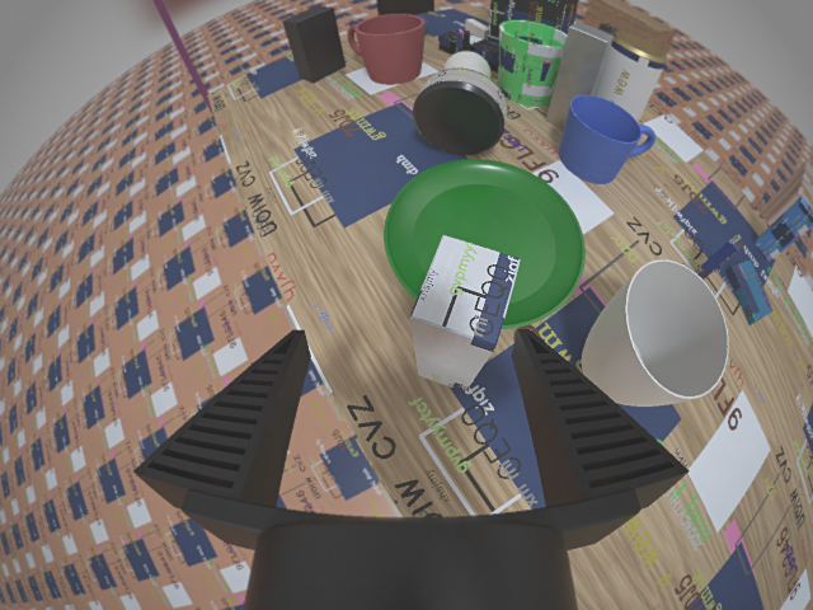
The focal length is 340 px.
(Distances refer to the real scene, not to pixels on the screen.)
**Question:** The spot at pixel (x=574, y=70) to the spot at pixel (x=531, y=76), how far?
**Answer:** Approximately 2.3 in.

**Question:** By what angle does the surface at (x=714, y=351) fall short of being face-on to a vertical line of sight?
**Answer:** Approximately 89 deg.

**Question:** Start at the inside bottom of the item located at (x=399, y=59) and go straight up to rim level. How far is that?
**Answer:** Approximately 2.8 in.

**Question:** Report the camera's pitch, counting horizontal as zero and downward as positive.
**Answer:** Approximately 67 deg.

